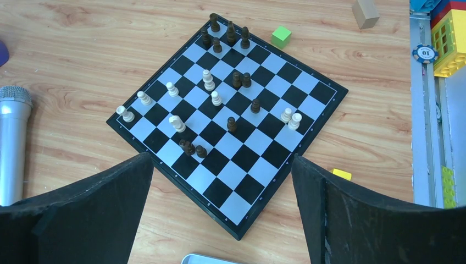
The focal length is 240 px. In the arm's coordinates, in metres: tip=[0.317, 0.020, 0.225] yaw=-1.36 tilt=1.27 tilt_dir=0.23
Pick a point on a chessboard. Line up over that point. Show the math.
Chessboard: pixel (230, 181)
Where the gripper would land: (235, 197)
Gap right in the image ≈ -0.008 m
Gap up in the image ≈ 0.022 m
Image right, in the arm's axes = (cos(yaw), sin(yaw)) = (cos(-1.36), sin(-1.36)) = (0.209, -0.978)
Image up, in the arm's axes = (-sin(yaw), cos(yaw)) = (0.978, 0.209)
Move = gap right * image right + gap up * image up = -0.008 * (0.209, -0.978) + 0.022 * (0.978, 0.209) = (0.020, 0.012) m
New position = tip + move = (0.317, 0.020) + (0.020, 0.012) = (0.337, 0.032) m
Distance to move = sqrt(0.020^2 + 0.012^2) = 0.023 m
Lined up before the move (within 0.02 m)? 0.023 >= 0.02, so no
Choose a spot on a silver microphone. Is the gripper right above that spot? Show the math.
Silver microphone: pixel (15, 96)
Where the gripper would land: (235, 197)
Gap right in the image ≈ -0.365 m
Gap up in the image ≈ 0.161 m
Image right, in the arm's axes = (cos(yaw), sin(yaw)) = (cos(-1.36), sin(-1.36)) = (0.209, -0.978)
Image up, in the arm's axes = (-sin(yaw), cos(yaw)) = (0.978, 0.209)
Move = gap right * image right + gap up * image up = -0.365 * (0.209, -0.978) + 0.161 * (0.978, 0.209) = (0.081, 0.391) m
New position = tip + move = (0.317, 0.020) + (0.081, 0.391) = (0.398, 0.411) m
Distance to move = sqrt(0.081^2 + 0.391^2) = 0.399 m
Lined up (within 0.02 m)? 0.399 >= 0.02, so no
